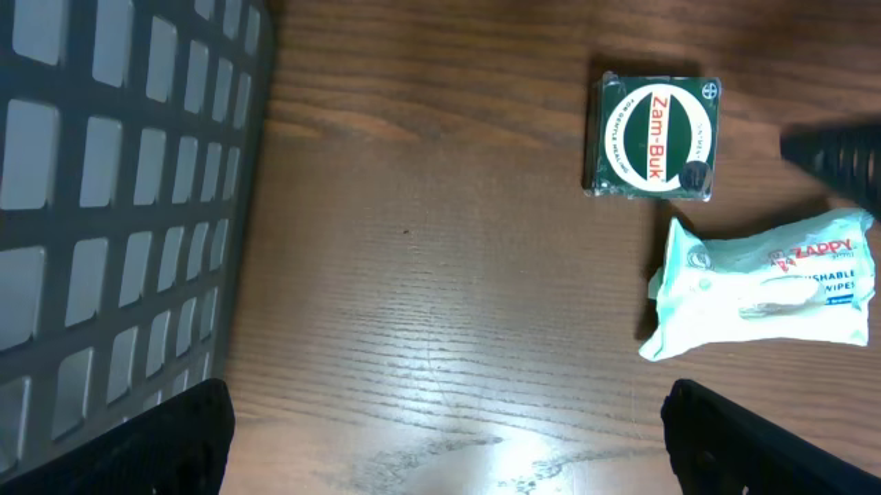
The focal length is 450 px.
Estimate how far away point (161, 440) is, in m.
0.08
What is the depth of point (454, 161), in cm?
26.5
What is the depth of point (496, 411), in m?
0.28
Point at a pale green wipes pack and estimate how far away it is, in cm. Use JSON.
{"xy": [778, 283], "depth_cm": 22.5}
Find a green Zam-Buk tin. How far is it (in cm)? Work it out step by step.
Location: (653, 121)
Opposite edges: (588, 132), (716, 139)
Span in the image = √((716 - 588)² + (139 - 132)²) = 128 px
True span ≈ 6.5 cm
Depth = focal length × true span / span in the image = 450 × 6.5 / 128 = 22.9 cm
